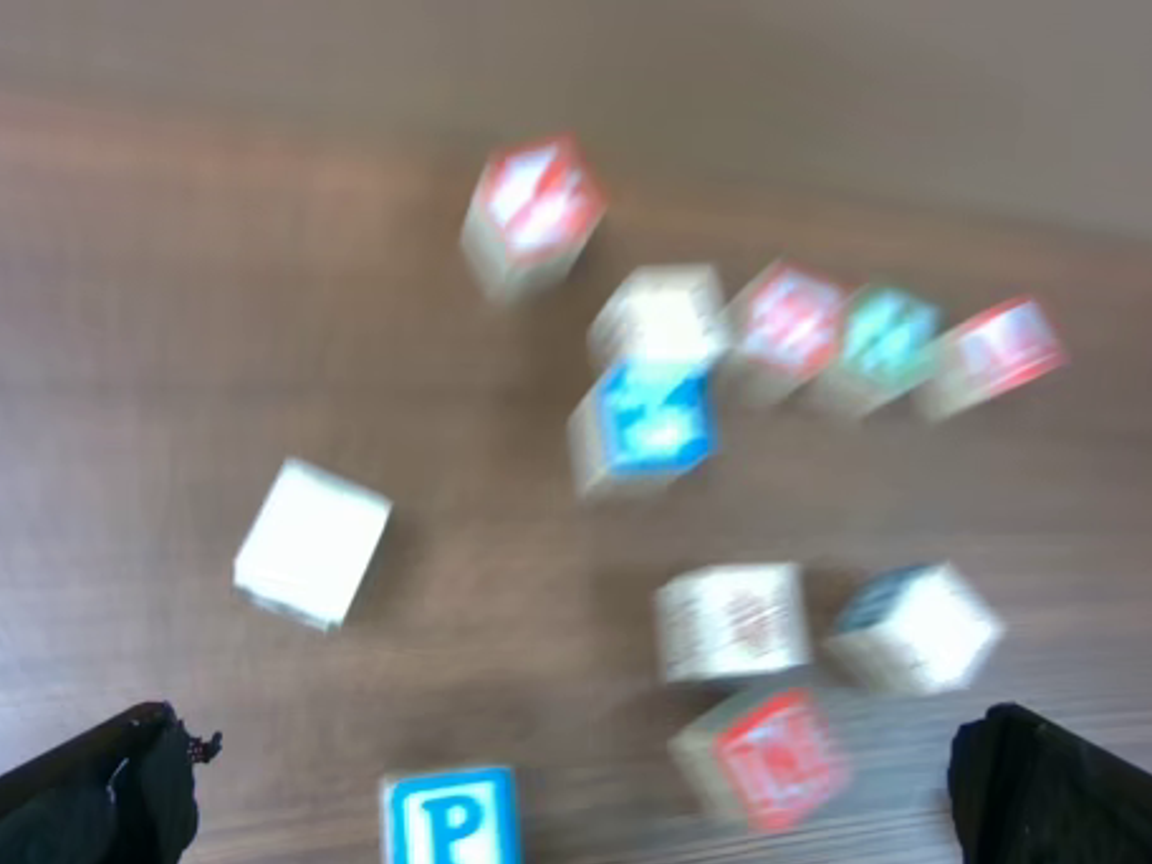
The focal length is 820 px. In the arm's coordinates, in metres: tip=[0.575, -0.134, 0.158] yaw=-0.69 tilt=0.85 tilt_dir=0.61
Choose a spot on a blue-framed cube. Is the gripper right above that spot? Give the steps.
Blue-framed cube: at (453, 862)
Spot straight below the gripper: (421, 754)
Gap right in the picture ~ 0.007 m
Gap up in the picture ~ -0.026 m
Picture right, in the arm's axes = (cos(yaw), sin(yaw)) = (cos(-0.69), sin(-0.69)) = (0.771, -0.637)
Picture up, in the arm's axes = (-sin(yaw), cos(yaw)) = (0.637, 0.771)
Move = gap right * picture right + gap up * picture up = 0.007 * (0.771, -0.637) + (-0.026) * (0.637, 0.771) = (-0.011, -0.025) m
Goal = tip + move = (0.575, -0.134) + (-0.011, -0.025) = (0.564, -0.159) m
Distance to move = sqrt((-0.011)**2 + (-0.025)**2) = 0.027 m
Lined up (within 0.02 m)? 0.027 >= 0.02, so no
